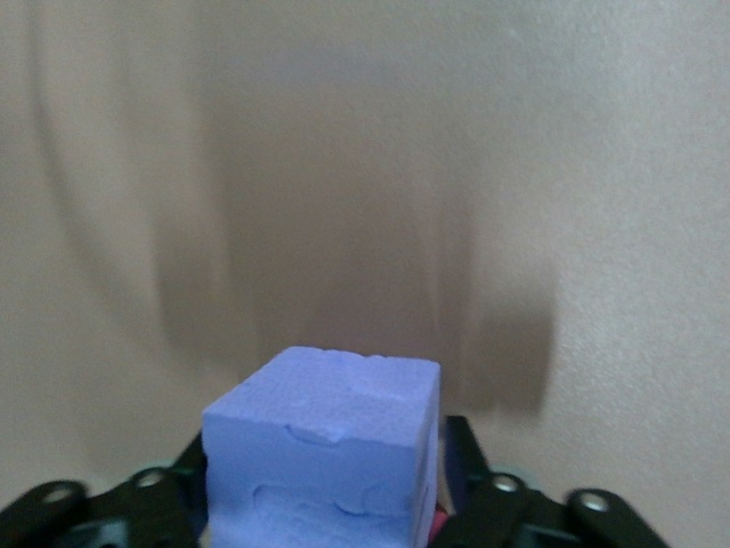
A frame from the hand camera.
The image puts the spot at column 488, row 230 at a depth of 145 mm.
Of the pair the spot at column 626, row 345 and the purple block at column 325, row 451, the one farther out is the spot at column 626, row 345.
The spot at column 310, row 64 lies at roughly 150 mm from the camera.
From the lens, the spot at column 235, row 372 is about 180 mm away.
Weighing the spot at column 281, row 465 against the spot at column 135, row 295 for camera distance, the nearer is the spot at column 281, row 465.
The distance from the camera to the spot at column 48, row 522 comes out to 94 mm.
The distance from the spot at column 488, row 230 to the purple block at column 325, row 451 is 85 mm.
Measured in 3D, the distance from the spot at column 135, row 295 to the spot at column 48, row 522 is 107 mm.
